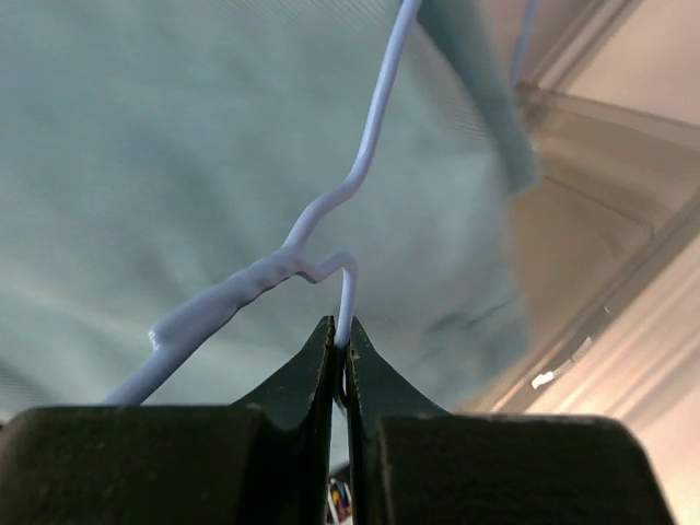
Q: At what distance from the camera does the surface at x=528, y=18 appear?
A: 629 mm.
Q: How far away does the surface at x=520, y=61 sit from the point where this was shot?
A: 644 mm.
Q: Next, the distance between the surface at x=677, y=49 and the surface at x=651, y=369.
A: 384 mm.
